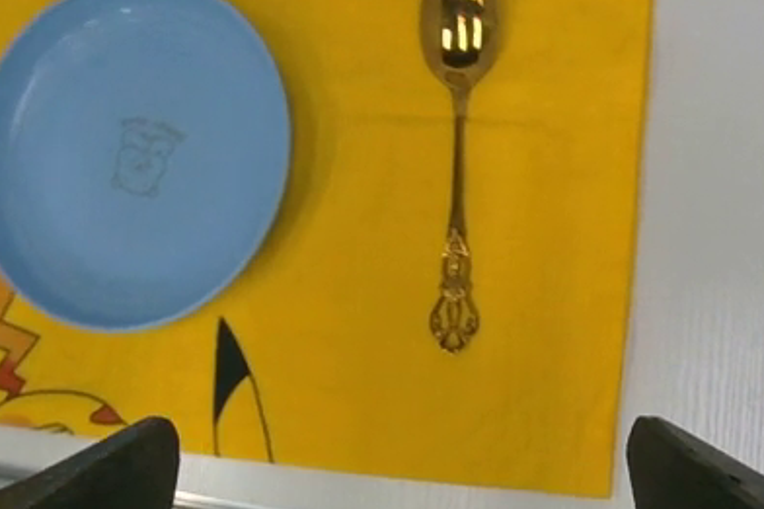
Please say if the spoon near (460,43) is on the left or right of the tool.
Hmm, right.
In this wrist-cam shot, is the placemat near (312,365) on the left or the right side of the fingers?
Left, that's it.
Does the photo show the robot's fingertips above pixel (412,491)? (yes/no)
Yes.
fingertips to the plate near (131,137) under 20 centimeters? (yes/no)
No.
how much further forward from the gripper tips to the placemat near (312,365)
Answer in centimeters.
Close to 17 centimeters.
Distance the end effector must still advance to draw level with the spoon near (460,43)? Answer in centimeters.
Around 27 centimeters forward.
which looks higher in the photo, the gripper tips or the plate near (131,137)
The plate near (131,137) is higher in the photo.
